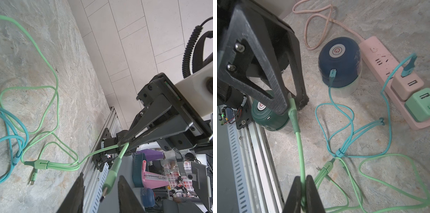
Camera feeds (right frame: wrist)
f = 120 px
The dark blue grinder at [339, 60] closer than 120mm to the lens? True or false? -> false
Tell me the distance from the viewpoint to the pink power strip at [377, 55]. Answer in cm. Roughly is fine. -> 32
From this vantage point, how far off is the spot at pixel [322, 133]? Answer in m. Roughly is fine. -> 0.31
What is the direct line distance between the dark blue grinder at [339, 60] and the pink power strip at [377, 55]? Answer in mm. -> 135
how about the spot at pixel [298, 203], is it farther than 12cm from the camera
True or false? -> false
